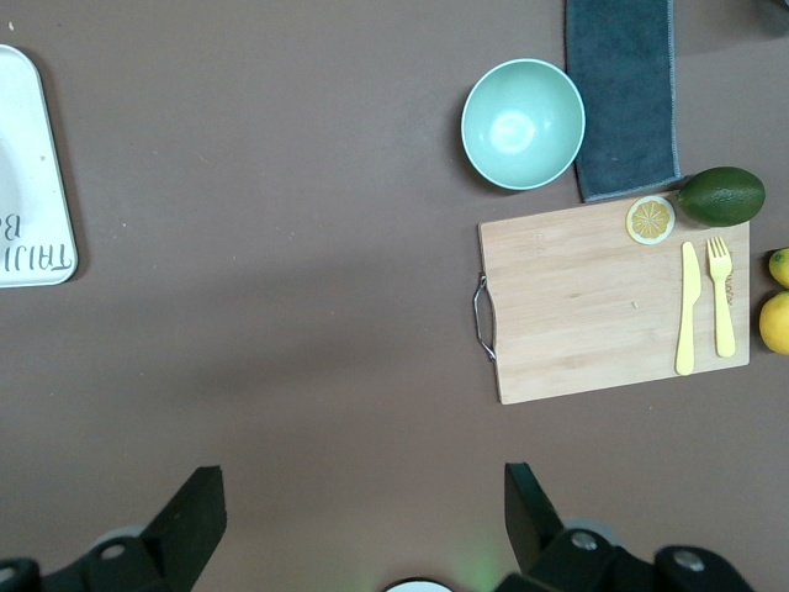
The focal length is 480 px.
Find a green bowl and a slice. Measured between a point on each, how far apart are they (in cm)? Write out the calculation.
Green bowl: pixel (524, 120), depth ~ 54.3 cm
Slice: pixel (650, 216), depth ~ 56.5 cm
Gap in the image plane ~ 18.9 cm
Depth gap = 56.5 - 54.3 = 2.2 cm
Total distance = sqrt(gap in the image plane**2 + depth gap**2) = sqrt(18.9**2 + 2.2**2) = 19.0 cm
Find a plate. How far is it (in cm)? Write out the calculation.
Pixel: (37, 237)
Edge pixels: (38, 75), (38, 285)
Apparent size = 285 - 75 = 210 px
Actual size ~ 24.0 cm
Distance from the camera = focal length * actual size / apparent size = 480 * 24.0 / 210 = 54.9 cm
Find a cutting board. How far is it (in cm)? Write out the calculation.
Pixel: (587, 299)
Edge pixels: (492, 311), (749, 276)
Apparent size = sqrt((749 - 492)**2 + (311 - 276)**2) = 259 px
Actual size ~ 32.3 cm
Distance from the camera = focal length * actual size / apparent size = 480 * 32.3 / 259 = 59.9 cm
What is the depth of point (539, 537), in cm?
11.3
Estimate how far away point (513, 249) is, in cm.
57.2
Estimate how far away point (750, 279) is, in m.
0.597
